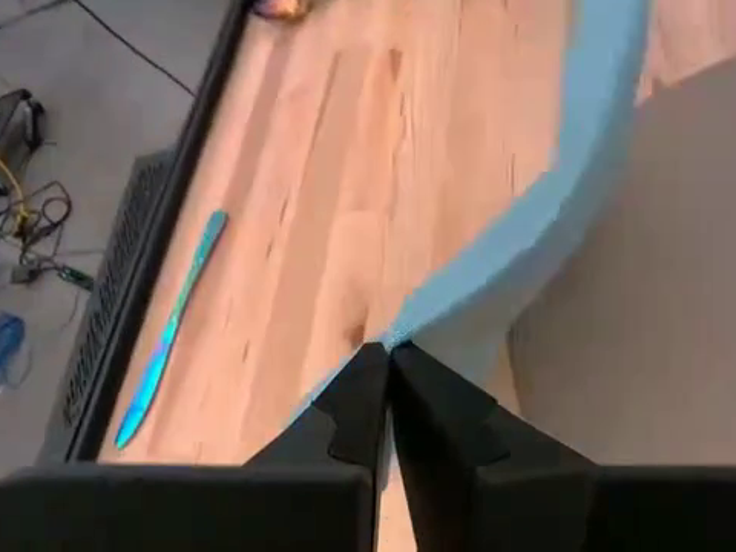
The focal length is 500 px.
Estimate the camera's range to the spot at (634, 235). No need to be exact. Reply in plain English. It's roughly 32 cm from the lens.
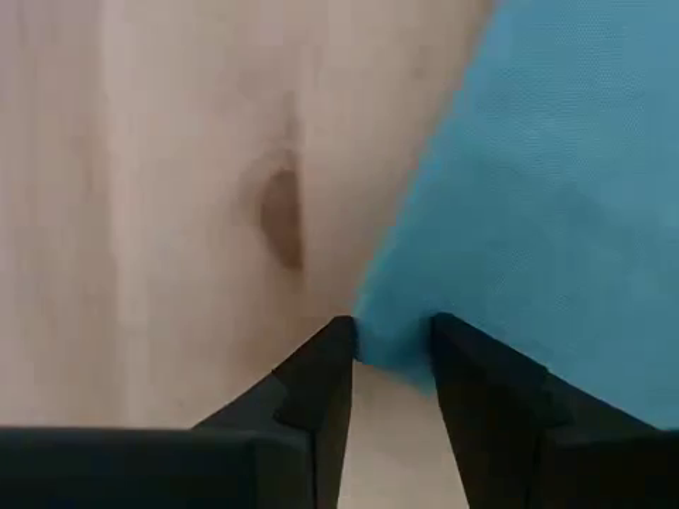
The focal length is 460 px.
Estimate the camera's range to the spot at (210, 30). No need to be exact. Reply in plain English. It's roughly 11 cm from the lens.
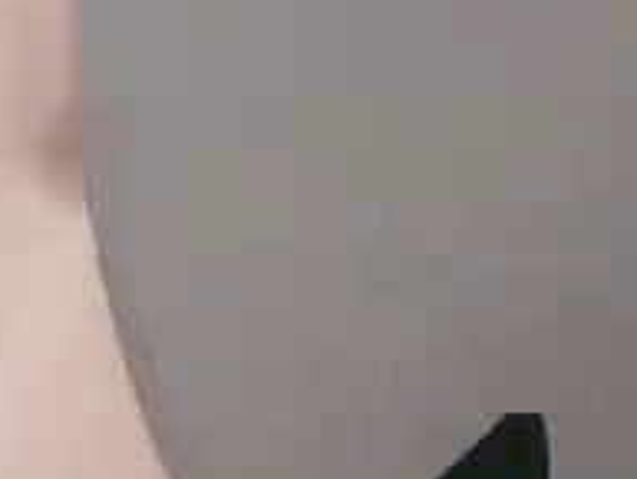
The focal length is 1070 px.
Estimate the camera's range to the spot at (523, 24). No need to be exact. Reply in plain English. It's roughly 19 cm from the lens.
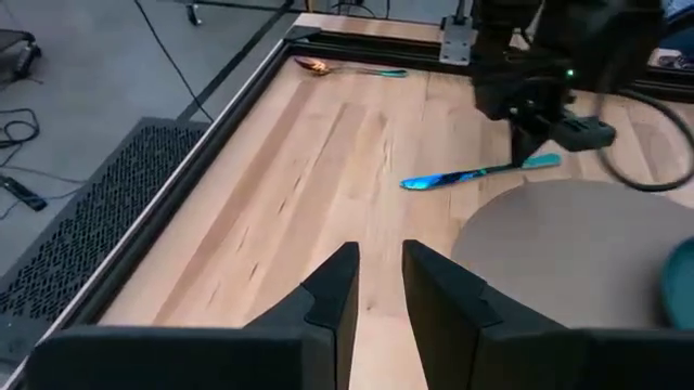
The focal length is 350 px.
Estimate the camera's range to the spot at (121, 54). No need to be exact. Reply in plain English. It's roughly 235 cm from the lens.
